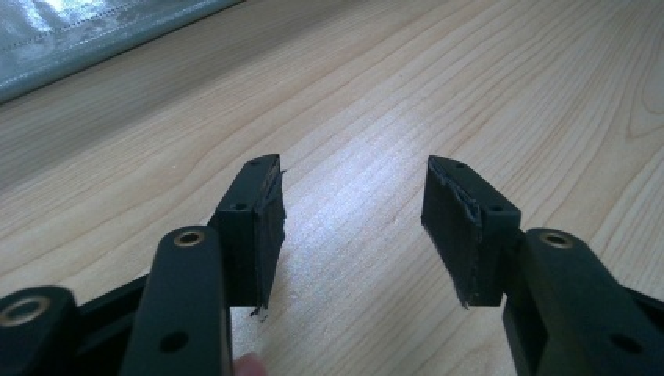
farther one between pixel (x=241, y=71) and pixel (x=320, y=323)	pixel (x=241, y=71)
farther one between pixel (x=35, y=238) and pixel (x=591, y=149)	pixel (x=591, y=149)
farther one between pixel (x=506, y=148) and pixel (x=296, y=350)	pixel (x=506, y=148)
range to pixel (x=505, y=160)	15.9 cm
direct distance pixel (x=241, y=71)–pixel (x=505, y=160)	13.5 cm
